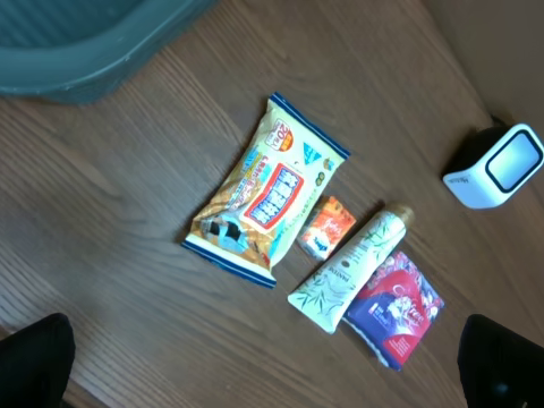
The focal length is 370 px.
Q1. If y grows downward from the top of the photo, does the white barcode scanner have a smaller y than the orange packet at (328, 227)?
[A] no
[B] yes
A1. B

Q2. Suppose the white barcode scanner moved straight down the image without any sideways drift. Would it end up in the right half of the frame?
[A] no
[B] yes
A2. B

Q3. Is it false that the white barcode scanner is bigger than the orange packet at (328, 227) in real life?
[A] no
[B] yes
A3. A

Q4. Going sideways from the right border of the picture to the orange packet at (328, 227), would the path cross the white barcode scanner's horizontal position?
[A] no
[B] yes
A4. B

Q5. Reading the picture downward from its upper edge, which comes last, the orange packet at (328, 227) or the white barcode scanner?
[A] the white barcode scanner
[B] the orange packet
A5. B

Q6. Is it a mistake to try to cover the white barcode scanner with a cloth cut exactly to the outline of the orange packet at (328, 227)?
[A] no
[B] yes
A6. B

